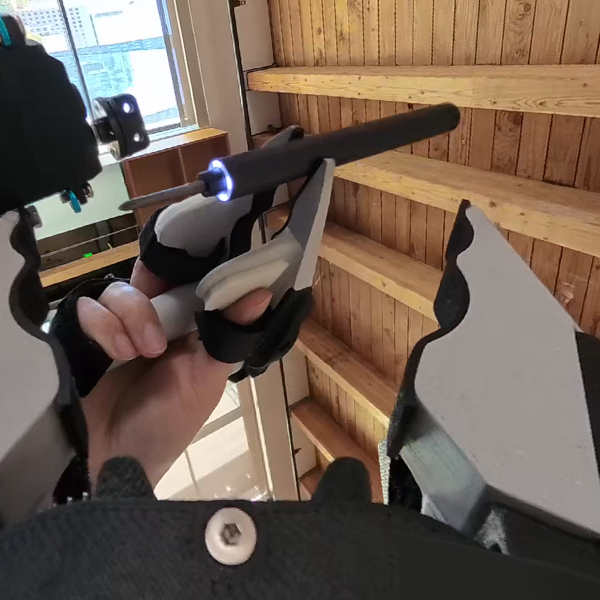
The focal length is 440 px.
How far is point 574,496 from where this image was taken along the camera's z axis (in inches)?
2.66

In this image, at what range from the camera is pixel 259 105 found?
11.349 feet

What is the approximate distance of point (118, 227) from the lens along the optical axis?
3.193 meters

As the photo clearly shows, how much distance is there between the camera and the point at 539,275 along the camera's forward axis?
2391mm

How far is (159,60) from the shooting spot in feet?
10.092

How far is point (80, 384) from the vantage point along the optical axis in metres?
0.190

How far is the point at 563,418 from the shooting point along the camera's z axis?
2.99 inches

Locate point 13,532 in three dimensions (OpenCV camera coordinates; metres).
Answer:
(-0.034, 0.026, 0.052)

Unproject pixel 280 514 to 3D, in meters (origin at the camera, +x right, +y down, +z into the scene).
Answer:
(-0.003, 0.024, 0.057)

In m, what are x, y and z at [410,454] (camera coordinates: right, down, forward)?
(0.016, 0.023, 0.079)

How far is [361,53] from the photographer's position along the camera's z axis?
2.624 m

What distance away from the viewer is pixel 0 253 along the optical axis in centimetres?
9.3
